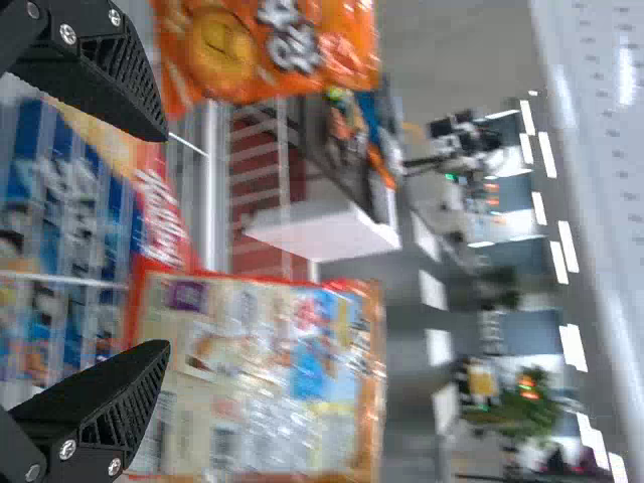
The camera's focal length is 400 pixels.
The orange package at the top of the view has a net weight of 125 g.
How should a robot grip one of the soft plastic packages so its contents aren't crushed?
Gently, with light pressure
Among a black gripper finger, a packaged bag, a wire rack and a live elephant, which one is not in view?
Elephant
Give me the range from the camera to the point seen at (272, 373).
About 30.4 cm
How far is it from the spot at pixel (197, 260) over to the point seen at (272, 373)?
About 16.9 cm
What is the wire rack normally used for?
Holding or displaying goods
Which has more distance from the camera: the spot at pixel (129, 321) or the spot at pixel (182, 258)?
The spot at pixel (182, 258)
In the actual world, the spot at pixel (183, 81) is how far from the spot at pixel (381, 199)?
About 133.0 cm
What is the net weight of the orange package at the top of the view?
125 g
